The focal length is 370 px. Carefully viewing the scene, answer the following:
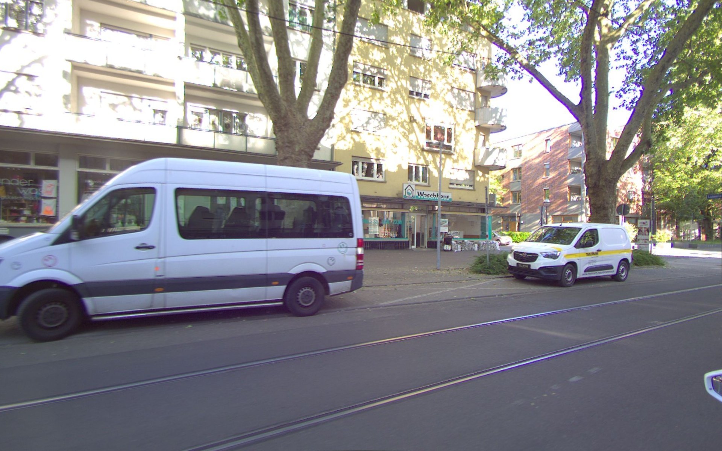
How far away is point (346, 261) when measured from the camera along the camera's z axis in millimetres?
6983

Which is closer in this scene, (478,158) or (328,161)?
(328,161)

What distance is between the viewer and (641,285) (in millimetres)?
10350

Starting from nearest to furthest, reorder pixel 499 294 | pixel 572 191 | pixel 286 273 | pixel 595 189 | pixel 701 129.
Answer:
1. pixel 286 273
2. pixel 499 294
3. pixel 595 189
4. pixel 701 129
5. pixel 572 191

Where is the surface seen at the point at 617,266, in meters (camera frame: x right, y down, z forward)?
(8.16, 1.19, 11.91)

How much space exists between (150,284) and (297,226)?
7.92 feet

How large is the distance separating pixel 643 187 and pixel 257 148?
51457mm

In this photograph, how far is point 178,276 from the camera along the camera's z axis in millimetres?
5712

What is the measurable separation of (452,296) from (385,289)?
159 cm

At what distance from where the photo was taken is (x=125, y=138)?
1529 cm

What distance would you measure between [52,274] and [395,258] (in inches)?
490

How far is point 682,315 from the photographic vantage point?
6673 millimetres

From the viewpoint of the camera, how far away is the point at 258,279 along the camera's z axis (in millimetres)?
6163

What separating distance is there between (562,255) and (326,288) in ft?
23.6

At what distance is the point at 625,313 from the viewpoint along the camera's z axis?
6.70m

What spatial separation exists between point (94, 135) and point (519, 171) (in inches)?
1856

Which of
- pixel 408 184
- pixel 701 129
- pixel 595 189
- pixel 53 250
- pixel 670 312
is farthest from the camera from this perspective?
pixel 701 129

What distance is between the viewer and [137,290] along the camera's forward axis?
542 centimetres

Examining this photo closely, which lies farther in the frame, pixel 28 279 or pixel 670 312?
pixel 670 312

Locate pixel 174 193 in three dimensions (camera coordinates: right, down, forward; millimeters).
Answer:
(-2909, -517, 5686)

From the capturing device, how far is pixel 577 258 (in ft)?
35.3

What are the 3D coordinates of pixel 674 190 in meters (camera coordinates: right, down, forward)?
(36.18, -4.21, 43.11)
